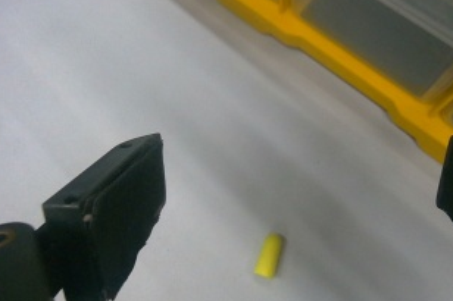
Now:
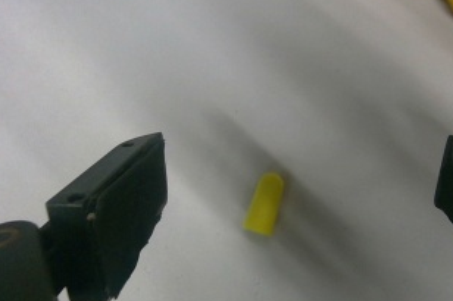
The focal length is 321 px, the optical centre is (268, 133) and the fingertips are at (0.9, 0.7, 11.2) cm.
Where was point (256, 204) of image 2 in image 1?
[262, 254]
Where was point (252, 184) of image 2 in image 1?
[259, 238]
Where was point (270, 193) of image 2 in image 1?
[271, 246]
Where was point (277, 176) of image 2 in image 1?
[276, 235]
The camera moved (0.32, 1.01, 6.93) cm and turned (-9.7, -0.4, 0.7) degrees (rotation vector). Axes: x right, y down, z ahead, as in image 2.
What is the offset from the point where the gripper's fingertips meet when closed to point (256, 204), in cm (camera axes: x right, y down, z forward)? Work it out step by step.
Same point in image 1: (262, 254)
Lens distortion: small, but the shift is too small to rely on once the turn is undone
Depth by eye ≈ 12.8 cm
Right of the camera = (x - centre x) * depth / focal length = (256 - 268) * 12.8 / 321 = -0.5 cm
Down from the camera = (y - centre y) * depth / focal length = (204 - 133) * 12.8 / 321 = 2.8 cm
From the fingertips = (right, down, depth) - fingertips = (-0.5, 2.8, 12.8) - (0.9, 0.7, 11.2) = (-1.4, 2.1, 1.6) cm
Between the fingers? no
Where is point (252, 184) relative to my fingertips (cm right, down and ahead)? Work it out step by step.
Same point in image 1: (259, 238)
Lens distortion: small
Corrected for the turn = (259, 238) rotated by (9.7, 0.4, -0.7) degrees = (262, 181)
Parallax in x = 262 - 252 = 10 px
Pixels from centre = 262 - 268 = -6 px
Depth = (focal length * move right - pixels from centre * move ahead) / parallax = (321 * 0.32 - (-6) * 6.93) / 10 = (102.72 - (-41.58)) / 10 = 144.3 / 10 = 14.4 cm
Right of the camera = (x - centre x) * depth / focal length = (252 - 268) * 14.4 / 321 = -0.7 cm
Down from the camera = (y - centre y) * depth / focal length = (184 - 133) * 14.4 / 321 = 2.3 cm
From the fingertips = (right, down, depth) - fingertips = (-0.7, 2.3, 14.4) - (0.9, 0.7, 11.2) = (-1.6, 1.6, 3.2) cm
Between the fingers? no
